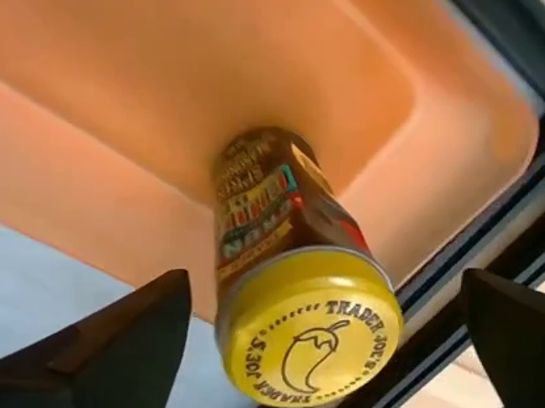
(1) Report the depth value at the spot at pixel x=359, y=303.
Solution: 10.2 centimetres
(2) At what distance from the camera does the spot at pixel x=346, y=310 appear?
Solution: 10.3 centimetres
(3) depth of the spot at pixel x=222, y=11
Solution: 16.9 centimetres
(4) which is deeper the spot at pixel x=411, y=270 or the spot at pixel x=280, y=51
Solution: the spot at pixel x=411, y=270
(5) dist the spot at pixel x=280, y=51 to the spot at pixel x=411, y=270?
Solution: 14.3 centimetres
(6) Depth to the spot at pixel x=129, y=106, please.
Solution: 18.2 centimetres
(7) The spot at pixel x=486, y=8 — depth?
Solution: 17.0 centimetres
